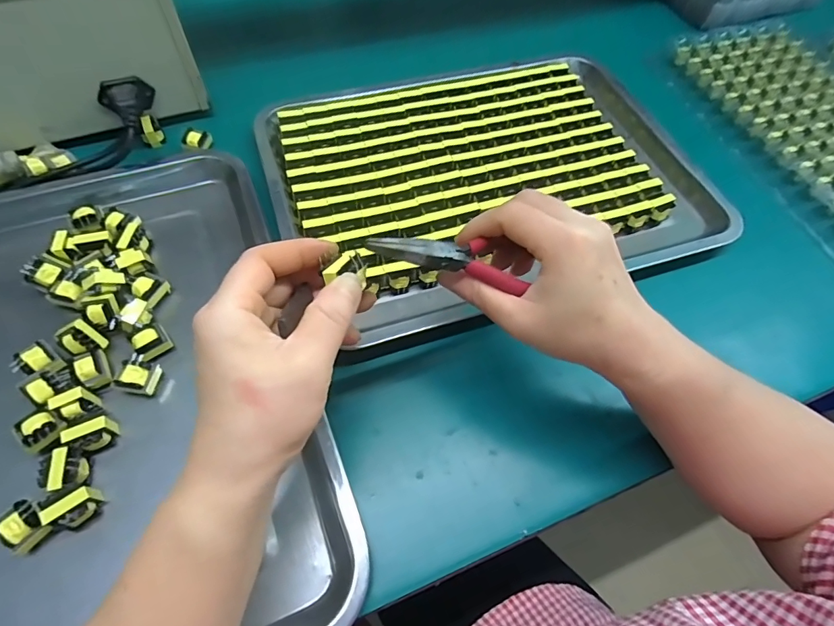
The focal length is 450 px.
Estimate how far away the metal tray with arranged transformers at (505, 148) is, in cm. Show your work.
Opposite edges: (286, 237), (656, 123)
Actual span ≈ 37.2 cm
Span in pixels = √((656 - 286)² + (237 - 123)²) = 387 px
Depth = focal length × actual span / span in pixels = 450 × 37.2 / 387 = 43.3 cm
